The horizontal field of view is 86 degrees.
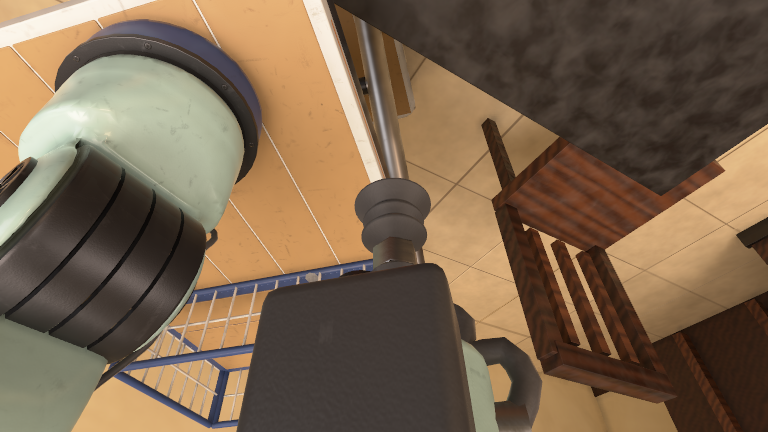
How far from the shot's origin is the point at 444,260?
222.7 centimetres

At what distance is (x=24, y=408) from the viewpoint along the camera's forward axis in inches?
8.63

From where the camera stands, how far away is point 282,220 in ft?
1.78

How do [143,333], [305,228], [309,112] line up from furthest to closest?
[305,228] → [309,112] → [143,333]

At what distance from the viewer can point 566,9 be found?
0.56 meters

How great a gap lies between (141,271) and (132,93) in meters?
0.14

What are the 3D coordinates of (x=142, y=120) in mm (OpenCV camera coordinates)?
(-177, -70, 304)

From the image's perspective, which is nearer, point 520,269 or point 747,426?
point 520,269

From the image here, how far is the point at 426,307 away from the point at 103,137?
0.31m

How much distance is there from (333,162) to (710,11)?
55.9cm

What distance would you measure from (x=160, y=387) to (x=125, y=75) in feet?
6.61

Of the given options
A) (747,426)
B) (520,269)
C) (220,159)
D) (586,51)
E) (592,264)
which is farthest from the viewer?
(747,426)

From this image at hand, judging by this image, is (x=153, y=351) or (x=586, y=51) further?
(x=153, y=351)

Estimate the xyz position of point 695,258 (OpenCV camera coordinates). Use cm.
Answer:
(171.2, 23.4, 227.6)

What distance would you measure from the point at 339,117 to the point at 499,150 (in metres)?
1.11

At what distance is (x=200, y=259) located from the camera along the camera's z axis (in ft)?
0.95

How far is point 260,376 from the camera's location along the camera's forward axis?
6.0cm

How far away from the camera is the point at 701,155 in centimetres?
75.5

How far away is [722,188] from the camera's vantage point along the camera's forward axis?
188.8 cm

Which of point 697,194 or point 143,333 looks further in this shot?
point 697,194

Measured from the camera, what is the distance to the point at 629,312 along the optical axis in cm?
126.0

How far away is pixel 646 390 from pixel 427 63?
115.3 cm

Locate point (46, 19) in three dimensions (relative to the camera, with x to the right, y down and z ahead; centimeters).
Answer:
(-28.8, -16.8, 35.3)
